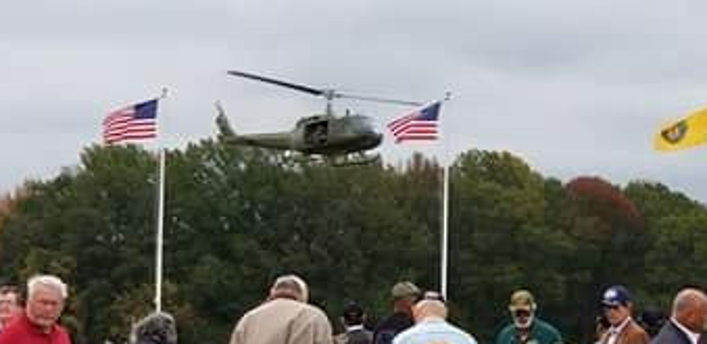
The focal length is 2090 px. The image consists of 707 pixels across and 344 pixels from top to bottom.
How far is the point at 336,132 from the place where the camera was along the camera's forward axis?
1938 inches

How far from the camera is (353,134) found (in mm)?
49247

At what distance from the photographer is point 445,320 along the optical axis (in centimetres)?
1262

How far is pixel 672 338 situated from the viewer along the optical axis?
12195 mm

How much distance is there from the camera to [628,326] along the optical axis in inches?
577

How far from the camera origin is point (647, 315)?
59.7ft

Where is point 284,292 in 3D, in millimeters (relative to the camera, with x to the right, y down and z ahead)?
(-398, 700, 12141)

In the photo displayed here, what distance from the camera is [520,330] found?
16.5 meters

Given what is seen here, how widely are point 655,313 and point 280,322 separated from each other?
23.3 feet

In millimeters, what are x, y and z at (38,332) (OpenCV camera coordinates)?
(-1708, 872, 11430)

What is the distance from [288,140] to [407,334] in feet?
127

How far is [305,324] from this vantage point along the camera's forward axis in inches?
467

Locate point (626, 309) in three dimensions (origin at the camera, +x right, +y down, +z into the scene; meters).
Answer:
(1.92, 0.97, 14.67)

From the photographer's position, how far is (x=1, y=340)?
1137 cm

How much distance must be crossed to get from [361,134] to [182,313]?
31165 millimetres
